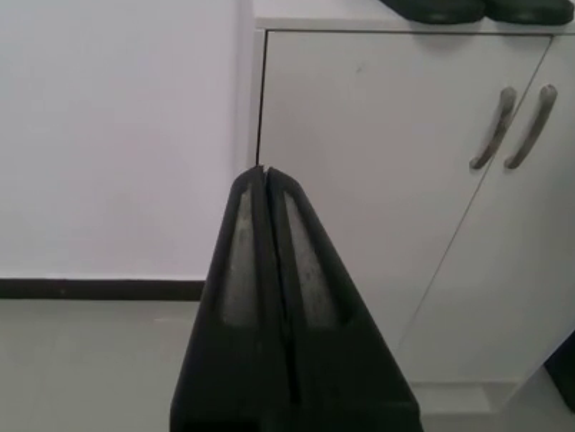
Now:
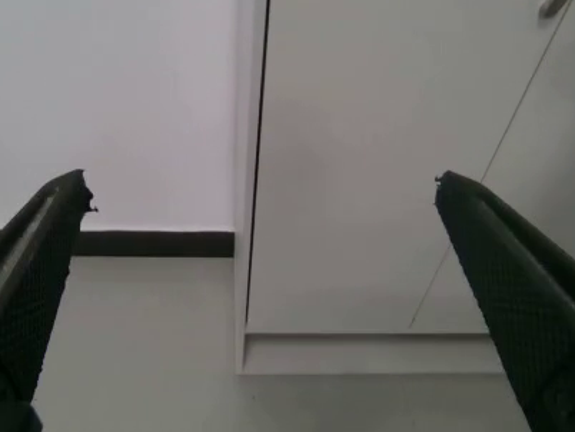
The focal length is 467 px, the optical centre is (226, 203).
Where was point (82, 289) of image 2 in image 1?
[95, 330]
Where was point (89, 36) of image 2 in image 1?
[105, 127]
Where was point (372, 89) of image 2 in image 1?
[341, 215]
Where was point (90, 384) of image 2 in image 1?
[106, 418]
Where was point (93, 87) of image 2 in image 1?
[108, 166]
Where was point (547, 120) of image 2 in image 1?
[483, 232]
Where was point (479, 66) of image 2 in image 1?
[426, 198]
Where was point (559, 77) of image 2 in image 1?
[490, 204]
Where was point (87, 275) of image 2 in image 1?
[100, 317]
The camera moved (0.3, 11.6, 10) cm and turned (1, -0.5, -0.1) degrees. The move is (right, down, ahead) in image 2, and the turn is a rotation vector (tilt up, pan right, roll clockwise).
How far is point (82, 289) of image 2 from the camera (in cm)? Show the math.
In image 1: (95, 330)
Lens distortion: small
Without the rotation = (95, 330) rotated by (-1, 0.5, 0.1) degrees = (99, 338)
Parallax in y = 338 - 289 = 49 px
Pixels from centre = 338 - 203 = 135 px
Depth = (focal length * move down - pixels from centre * move ahead) / parallax = (467 * 11.6 - 135 * 10) / 49 = (5417.2 - 1350) / 49 = 4067.2 / 49 = 83.0 cm
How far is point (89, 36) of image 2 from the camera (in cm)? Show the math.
In image 1: (105, 127)
Lens distortion: small
Without the rotation = (105, 127) rotated by (-1, 0.5, 0.1) degrees = (110, 135)
Parallax in y = 135 - 36 = 99 px
Pixels from centre = 135 - 203 = -68 px
Depth = (focal length * move down - pixels from centre * move ahead) / parallax = (467 * 11.6 - (-68) * 10) / 99 = (5417.2 - (-680)) / 99 = 6097.2 / 99 = 61.6 cm
